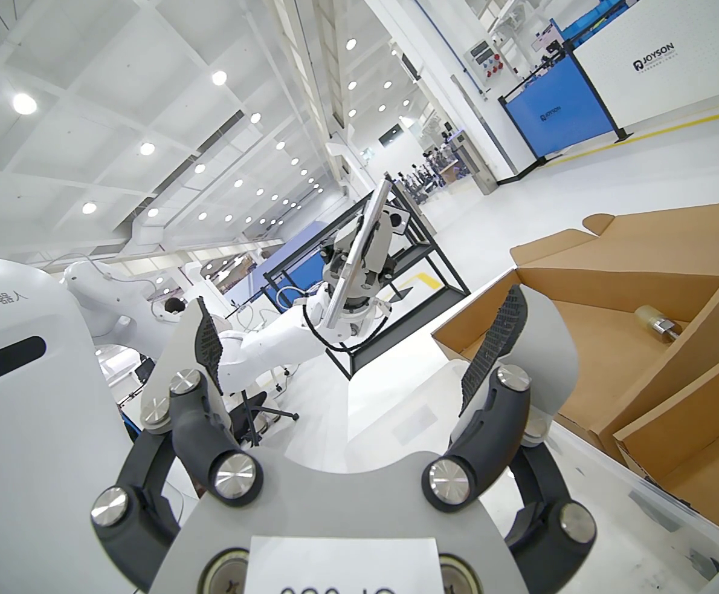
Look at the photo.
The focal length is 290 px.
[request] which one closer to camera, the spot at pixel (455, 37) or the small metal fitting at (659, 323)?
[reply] the small metal fitting at (659, 323)
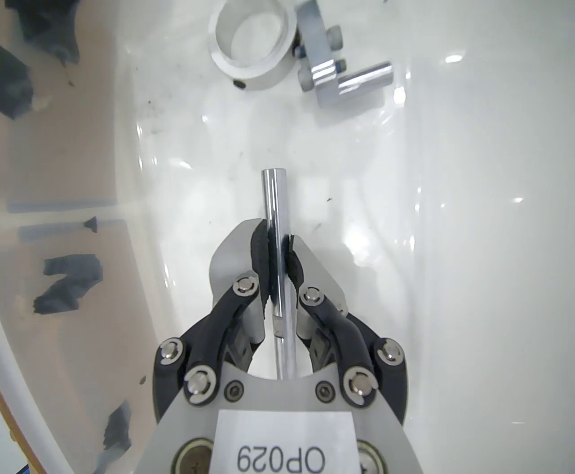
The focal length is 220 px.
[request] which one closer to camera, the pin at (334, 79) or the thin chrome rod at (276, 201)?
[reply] the pin
